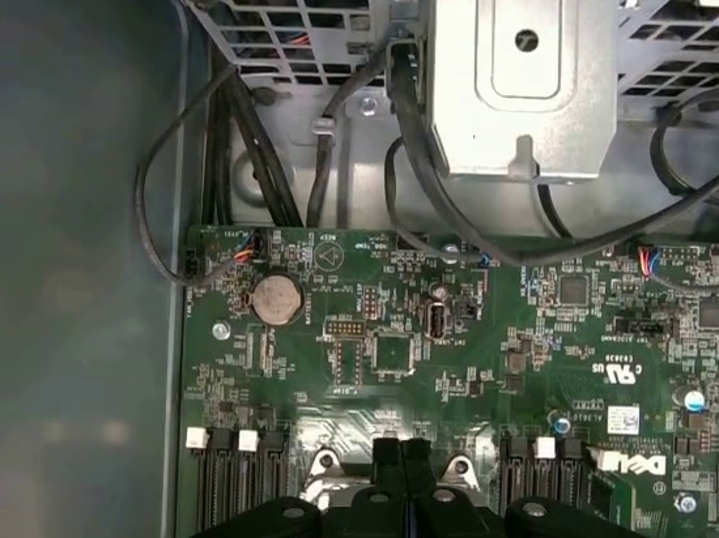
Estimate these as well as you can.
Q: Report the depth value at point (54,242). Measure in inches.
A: around 5.3 inches
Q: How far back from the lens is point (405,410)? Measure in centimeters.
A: around 21.5 centimeters
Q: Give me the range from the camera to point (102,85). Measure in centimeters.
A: around 15.5 centimeters
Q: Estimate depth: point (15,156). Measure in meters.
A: around 0.119 meters
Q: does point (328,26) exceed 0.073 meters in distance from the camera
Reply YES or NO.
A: YES
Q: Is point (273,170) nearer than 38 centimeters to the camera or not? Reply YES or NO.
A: YES
